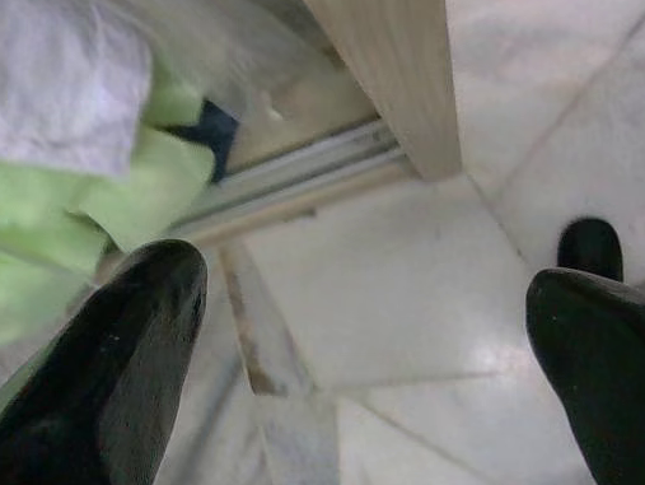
(1) Estimate how far from the lens the spot at pixel <504, 479> is. [cm]
Solution: 63.3 cm
(2) How far is the spot at pixel <166, 401> from me, looking through this camera? [cm]
Solution: 8.2 cm
(3) Let me know the depth of the spot at pixel <565, 129>. [cm]
Solution: 62.8 cm
